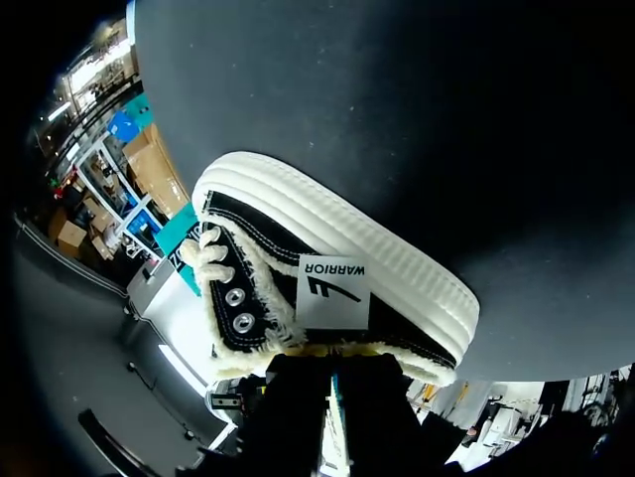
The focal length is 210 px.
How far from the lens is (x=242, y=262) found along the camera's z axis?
0.114 metres

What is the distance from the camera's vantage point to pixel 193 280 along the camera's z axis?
0.373m

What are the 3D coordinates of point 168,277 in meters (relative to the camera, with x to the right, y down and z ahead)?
(-2.615, 0.396, 2.594)

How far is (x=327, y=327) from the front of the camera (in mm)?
96

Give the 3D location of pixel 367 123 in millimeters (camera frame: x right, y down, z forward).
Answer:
(15, -51, 70)

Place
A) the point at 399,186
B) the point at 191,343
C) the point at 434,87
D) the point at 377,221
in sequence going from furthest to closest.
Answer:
1. the point at 191,343
2. the point at 377,221
3. the point at 399,186
4. the point at 434,87

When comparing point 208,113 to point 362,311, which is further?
point 208,113

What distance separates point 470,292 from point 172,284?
3.676 m

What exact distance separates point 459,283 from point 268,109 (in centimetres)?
14.1

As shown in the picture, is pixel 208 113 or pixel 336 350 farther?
pixel 208 113

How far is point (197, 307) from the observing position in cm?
268.6

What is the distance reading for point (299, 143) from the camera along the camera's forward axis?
0.101m

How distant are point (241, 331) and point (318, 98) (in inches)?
4.60

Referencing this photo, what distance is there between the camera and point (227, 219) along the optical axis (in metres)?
0.120

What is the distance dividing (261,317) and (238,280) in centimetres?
2.7

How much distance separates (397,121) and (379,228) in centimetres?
6.0

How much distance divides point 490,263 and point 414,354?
2.29 inches

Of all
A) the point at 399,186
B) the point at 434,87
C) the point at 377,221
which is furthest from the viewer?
the point at 377,221

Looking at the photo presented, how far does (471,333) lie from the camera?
9.2 centimetres

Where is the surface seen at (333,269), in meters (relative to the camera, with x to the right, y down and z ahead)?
(0.002, 0.008, 0.103)

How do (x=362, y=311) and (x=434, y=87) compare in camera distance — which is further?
(x=362, y=311)

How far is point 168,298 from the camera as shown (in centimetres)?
250.6

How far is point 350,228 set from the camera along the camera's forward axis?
11.1 centimetres
